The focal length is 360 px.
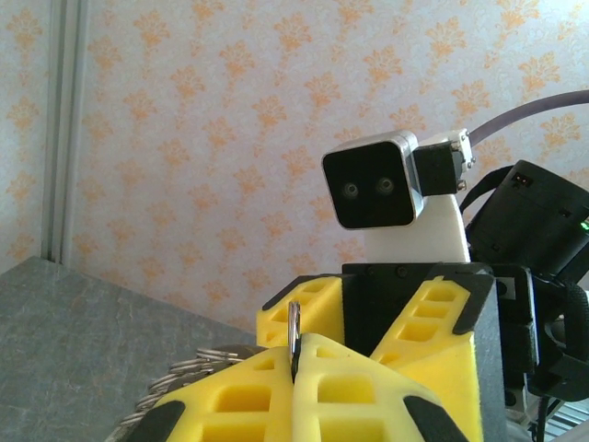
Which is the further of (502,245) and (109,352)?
(109,352)

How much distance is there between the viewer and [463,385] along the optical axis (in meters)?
0.100

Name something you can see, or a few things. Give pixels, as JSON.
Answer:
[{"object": "thin silvery split ring", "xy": [294, 328]}]

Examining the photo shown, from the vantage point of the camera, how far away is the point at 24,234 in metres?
0.655

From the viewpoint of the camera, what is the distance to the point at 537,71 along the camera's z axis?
515 mm

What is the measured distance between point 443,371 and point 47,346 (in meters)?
0.619

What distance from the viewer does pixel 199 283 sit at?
73.5 cm

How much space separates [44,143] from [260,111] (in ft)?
1.252

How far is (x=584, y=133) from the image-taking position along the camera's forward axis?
53.9 cm

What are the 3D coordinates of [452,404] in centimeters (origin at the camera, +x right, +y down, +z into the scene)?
(4.5, 5.0, 9.8)

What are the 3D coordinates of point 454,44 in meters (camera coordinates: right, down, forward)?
(0.236, -0.255, 0.517)

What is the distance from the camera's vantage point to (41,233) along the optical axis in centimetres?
69.8

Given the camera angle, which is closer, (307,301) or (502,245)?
(307,301)

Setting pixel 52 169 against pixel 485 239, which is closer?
pixel 485 239

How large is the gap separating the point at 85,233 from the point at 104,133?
0.707 feet

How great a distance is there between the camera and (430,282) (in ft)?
0.462

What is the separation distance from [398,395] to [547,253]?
0.606ft

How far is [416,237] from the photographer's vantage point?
0.174m
